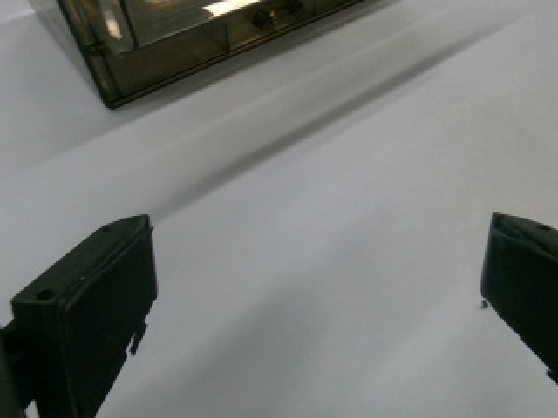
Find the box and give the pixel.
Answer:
(170, 44)

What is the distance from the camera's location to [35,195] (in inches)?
7.10

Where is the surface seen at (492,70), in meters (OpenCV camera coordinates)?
(0.135, -0.088, 0.238)

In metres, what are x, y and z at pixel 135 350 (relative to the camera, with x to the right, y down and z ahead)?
(-0.054, 0.053, 0.140)

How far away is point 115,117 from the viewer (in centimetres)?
21.1

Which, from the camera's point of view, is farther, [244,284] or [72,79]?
[72,79]

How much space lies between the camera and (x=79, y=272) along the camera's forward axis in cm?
6.7

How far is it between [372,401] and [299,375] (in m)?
0.027

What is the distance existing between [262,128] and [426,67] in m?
0.117

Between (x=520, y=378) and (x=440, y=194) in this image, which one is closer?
(x=520, y=378)

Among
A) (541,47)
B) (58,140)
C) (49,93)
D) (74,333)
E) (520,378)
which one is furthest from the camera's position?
(541,47)

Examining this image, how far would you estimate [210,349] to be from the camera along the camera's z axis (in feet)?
0.464

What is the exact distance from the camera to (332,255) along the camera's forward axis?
0.164m

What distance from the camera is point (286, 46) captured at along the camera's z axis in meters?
0.252

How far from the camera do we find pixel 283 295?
0.154 m

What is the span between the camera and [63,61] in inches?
9.47

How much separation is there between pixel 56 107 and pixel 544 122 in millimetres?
277

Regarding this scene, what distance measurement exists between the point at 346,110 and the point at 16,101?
0.191 m
